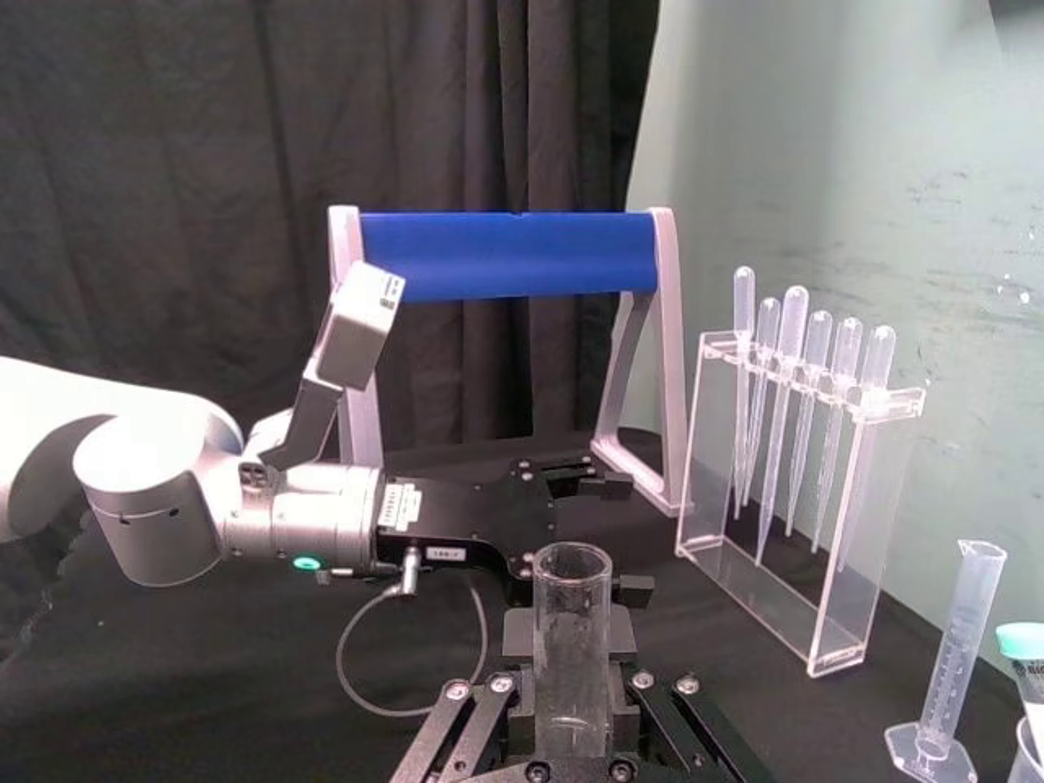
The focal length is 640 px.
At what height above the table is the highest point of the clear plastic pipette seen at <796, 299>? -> around 0.232 metres
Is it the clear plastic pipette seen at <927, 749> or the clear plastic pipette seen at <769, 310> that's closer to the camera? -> the clear plastic pipette seen at <927, 749>
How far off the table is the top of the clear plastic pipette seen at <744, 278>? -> around 0.239 metres
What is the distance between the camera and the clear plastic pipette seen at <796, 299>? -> around 0.422 metres
